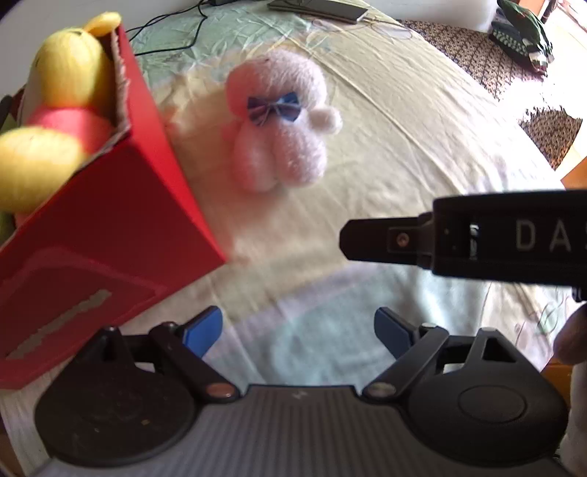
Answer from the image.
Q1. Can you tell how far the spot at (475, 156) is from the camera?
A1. Approximately 8.8 inches.

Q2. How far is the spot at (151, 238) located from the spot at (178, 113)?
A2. Approximately 7.6 inches.

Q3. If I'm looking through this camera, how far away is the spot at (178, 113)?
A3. Approximately 9.4 inches.

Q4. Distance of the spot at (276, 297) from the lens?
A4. Approximately 6.9 inches.

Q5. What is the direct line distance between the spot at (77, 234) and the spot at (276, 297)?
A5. Approximately 5.0 inches.

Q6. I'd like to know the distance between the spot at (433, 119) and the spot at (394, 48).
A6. Approximately 6.0 inches.

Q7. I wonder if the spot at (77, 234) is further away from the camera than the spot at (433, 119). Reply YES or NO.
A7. NO.

